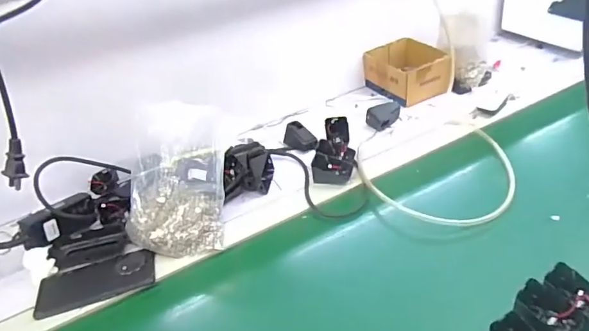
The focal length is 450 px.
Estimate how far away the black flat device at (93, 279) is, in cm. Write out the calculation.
Edge pixels: (36, 300), (154, 264)
True size ≈ 17.8 cm
Size in the image = √((154 - 36)² + (300 - 264)²) = 123 px
Depth = focal length · true size / size in the image = 450 · 17.8 / 123 = 65.1 cm
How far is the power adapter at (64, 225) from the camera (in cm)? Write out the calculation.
Edge pixels: (21, 234), (94, 201)
True size ≈ 12.7 cm
Size in the image = √((94 - 21)² + (234 - 201)²) = 80 px
Depth = focal length · true size / size in the image = 450 · 12.7 / 80 = 71.4 cm
